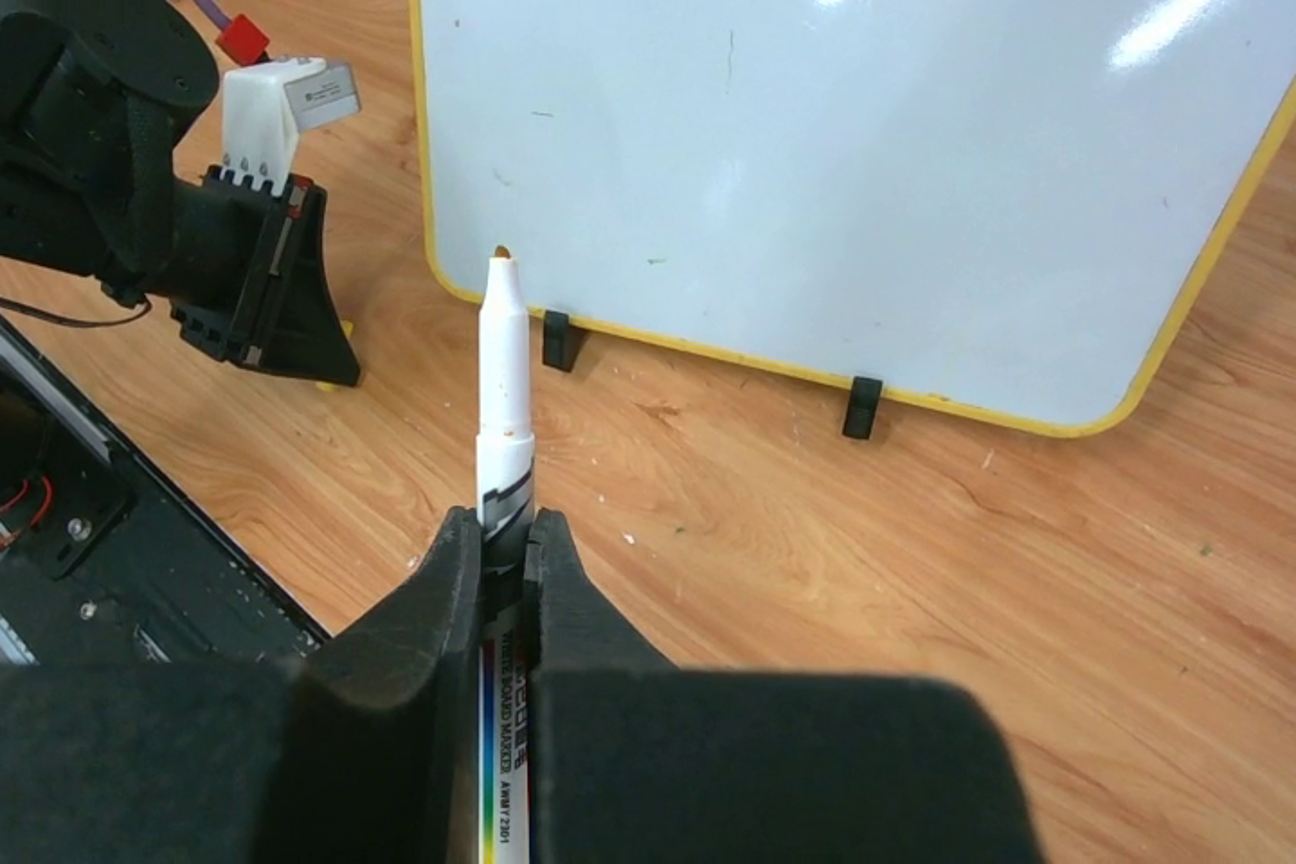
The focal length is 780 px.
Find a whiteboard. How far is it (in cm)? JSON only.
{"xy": [825, 189], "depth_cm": 32.9}
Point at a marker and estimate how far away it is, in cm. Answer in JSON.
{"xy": [506, 441], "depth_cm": 12.5}
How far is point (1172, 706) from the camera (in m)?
0.316
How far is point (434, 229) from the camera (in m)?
0.425
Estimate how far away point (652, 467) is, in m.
0.407
